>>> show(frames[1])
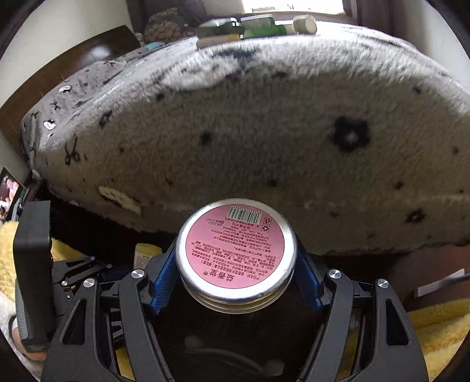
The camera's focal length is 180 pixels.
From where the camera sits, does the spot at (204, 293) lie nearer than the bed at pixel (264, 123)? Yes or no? yes
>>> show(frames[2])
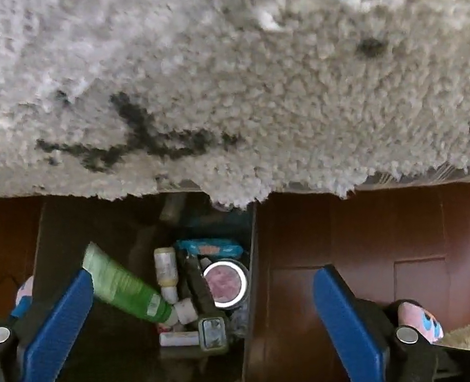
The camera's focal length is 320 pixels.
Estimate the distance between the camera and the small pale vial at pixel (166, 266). 423 mm
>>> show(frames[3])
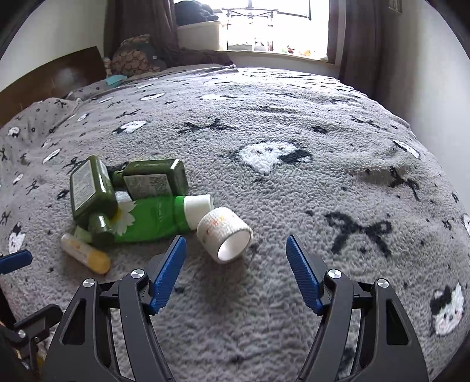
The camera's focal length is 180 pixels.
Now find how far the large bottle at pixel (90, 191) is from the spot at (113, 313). 108 mm
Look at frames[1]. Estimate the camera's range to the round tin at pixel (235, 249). 88 mm
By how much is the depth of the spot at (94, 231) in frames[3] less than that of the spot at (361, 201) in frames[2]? 319 mm
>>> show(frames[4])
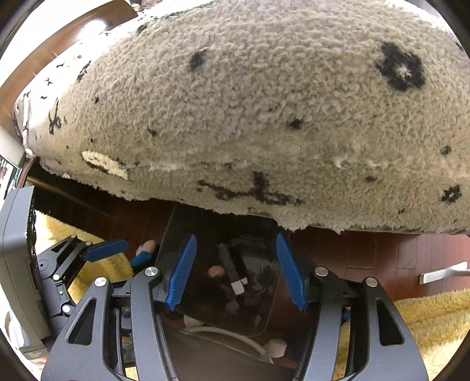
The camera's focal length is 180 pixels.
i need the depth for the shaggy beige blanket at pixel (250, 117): 89 mm
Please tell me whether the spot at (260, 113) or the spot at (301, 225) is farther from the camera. the spot at (301, 225)
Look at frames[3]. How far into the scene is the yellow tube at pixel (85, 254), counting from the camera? 112 mm
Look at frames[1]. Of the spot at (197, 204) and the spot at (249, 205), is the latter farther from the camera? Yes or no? no
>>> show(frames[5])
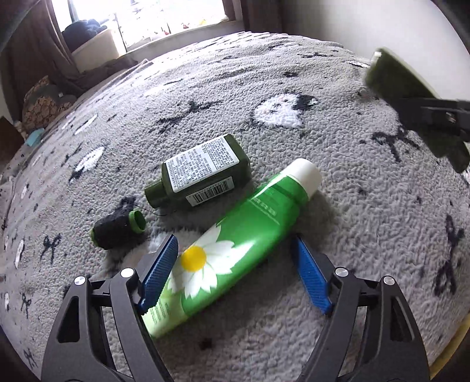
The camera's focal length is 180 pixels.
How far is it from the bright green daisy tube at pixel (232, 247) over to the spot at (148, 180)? 114 mm
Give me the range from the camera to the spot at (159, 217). 137 mm
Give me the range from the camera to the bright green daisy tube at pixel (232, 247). 100 mm
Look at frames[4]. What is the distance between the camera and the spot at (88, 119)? 123 mm
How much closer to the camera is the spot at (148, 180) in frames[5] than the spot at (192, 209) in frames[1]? 31 mm
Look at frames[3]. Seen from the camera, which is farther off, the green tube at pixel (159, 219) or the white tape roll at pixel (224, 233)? the green tube
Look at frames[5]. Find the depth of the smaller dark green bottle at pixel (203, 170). 124 mm
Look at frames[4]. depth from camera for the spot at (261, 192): 152 mm
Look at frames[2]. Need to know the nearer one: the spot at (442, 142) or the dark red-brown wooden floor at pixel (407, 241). the spot at (442, 142)
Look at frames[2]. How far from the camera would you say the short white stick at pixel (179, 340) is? 390 mm
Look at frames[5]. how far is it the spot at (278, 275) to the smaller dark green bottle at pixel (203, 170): 85 mm
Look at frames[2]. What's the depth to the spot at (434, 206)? 415 mm
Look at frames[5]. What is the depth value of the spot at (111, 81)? 634 mm
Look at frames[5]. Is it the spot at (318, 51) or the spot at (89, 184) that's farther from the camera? the spot at (318, 51)
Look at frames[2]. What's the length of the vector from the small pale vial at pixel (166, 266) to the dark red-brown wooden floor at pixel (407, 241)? 349 mm
